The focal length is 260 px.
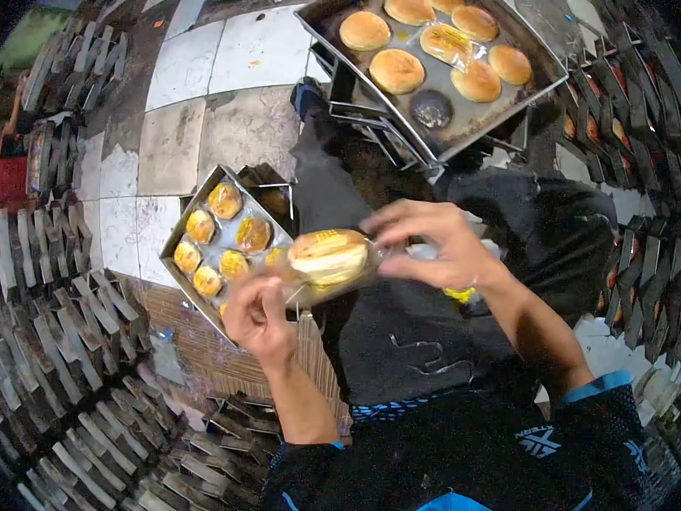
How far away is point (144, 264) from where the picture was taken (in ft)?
3.352

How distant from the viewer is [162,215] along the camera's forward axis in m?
0.941

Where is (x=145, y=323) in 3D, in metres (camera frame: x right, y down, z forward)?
(-1.057, 0.360, 1.093)

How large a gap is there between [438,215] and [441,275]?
59 mm

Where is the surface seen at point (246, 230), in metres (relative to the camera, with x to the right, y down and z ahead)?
(-0.258, -0.068, 0.686)

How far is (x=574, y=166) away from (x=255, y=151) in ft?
3.879

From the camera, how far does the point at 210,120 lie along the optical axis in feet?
2.657

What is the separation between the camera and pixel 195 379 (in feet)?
3.719

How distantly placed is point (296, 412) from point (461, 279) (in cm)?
27.6

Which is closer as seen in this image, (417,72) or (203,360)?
(417,72)

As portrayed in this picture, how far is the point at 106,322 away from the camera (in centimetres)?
86.6

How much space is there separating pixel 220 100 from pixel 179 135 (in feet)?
0.758

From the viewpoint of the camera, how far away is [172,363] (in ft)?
3.754

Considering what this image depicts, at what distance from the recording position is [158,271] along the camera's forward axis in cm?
101.7

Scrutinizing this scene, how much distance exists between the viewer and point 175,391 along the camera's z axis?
1235 millimetres

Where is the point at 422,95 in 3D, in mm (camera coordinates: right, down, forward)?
(155, -303, 411)

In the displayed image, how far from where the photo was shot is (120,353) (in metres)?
0.937

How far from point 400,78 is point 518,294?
0.396m

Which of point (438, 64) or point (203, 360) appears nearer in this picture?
point (438, 64)

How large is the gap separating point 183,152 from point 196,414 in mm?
1553
